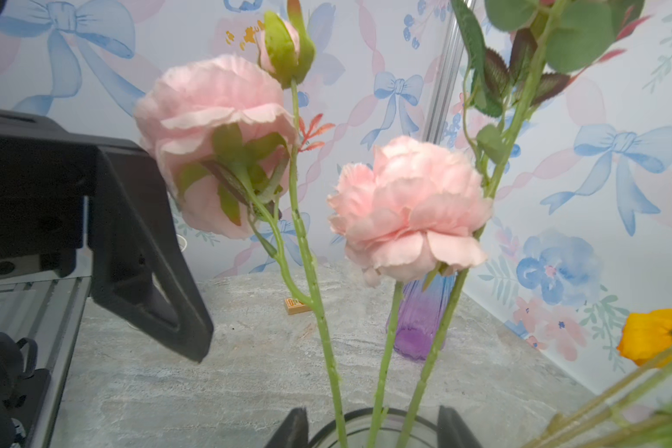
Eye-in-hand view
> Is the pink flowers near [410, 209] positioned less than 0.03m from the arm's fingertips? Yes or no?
no
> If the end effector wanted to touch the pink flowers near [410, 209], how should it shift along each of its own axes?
0.013m to the right; 0.052m up; 0.049m forward
